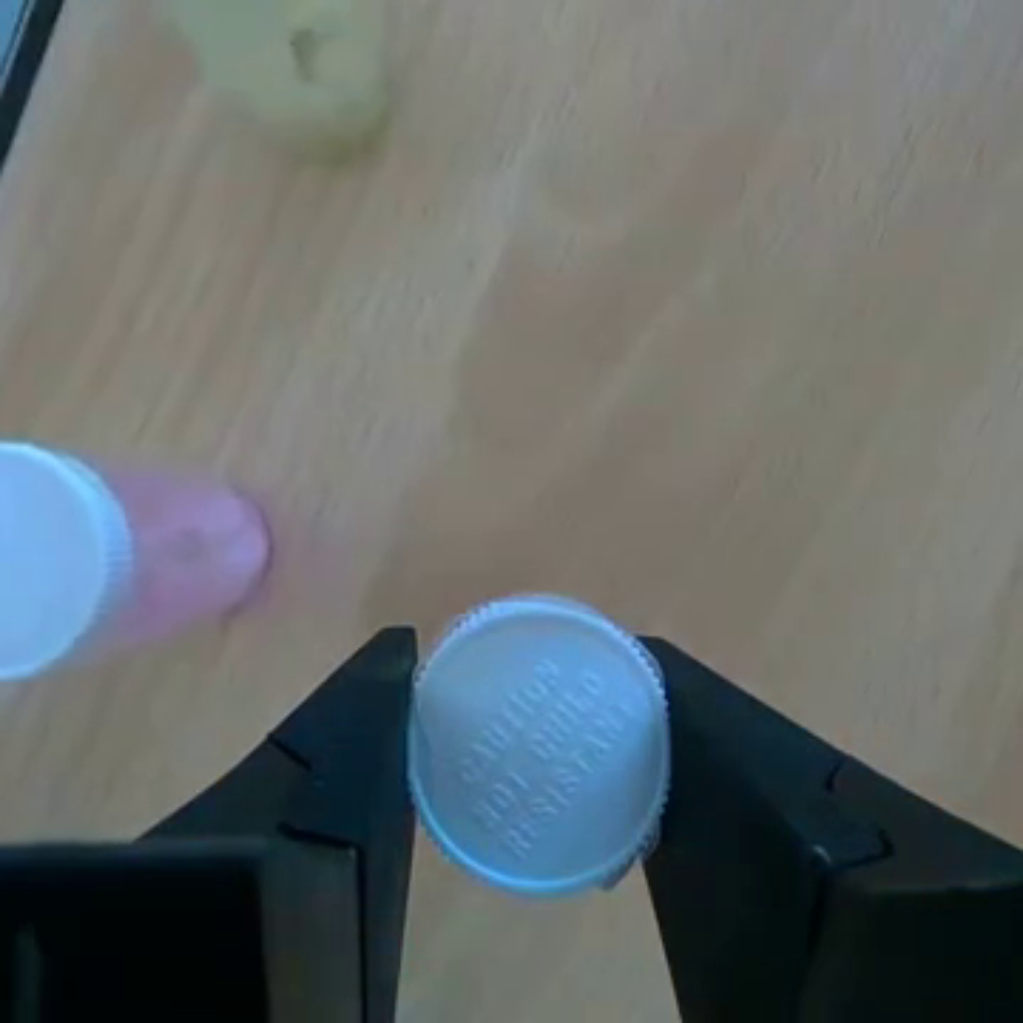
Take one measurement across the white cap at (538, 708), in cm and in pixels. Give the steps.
Actual size ≈ 2.8 cm
Edges: (538, 598), (538, 893)
Size in pixels = 893 - 598 = 295 px
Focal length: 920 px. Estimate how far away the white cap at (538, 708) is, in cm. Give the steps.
Distance from the camera = focal length · actual size / size in pixels = 920 · 2.8 / 295 = 8.7 cm
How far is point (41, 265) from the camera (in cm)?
16.3
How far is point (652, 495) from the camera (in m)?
0.151
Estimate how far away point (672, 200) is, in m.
0.150
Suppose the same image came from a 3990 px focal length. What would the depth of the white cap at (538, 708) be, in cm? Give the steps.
Distance from the camera = focal length · actual size / size in pixels = 3990 · 2.8 / 295 = 37.9 cm
